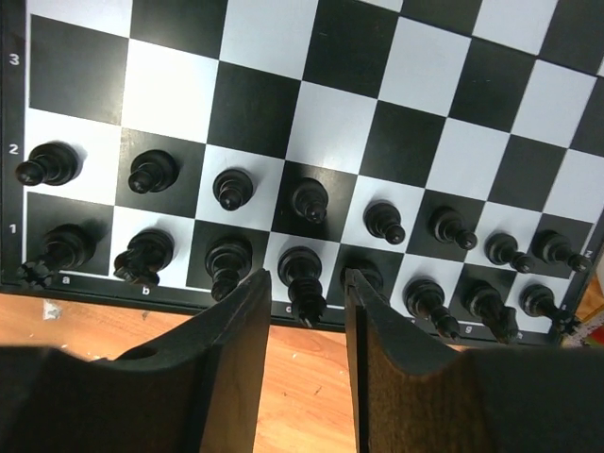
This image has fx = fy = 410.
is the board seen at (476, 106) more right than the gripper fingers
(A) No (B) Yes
(B) Yes
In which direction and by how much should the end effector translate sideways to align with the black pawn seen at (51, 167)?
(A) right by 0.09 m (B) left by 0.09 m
(B) left by 0.09 m
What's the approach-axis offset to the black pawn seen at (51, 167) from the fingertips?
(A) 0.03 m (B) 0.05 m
(A) 0.03 m
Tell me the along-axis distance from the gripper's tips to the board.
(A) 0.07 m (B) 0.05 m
(A) 0.07 m
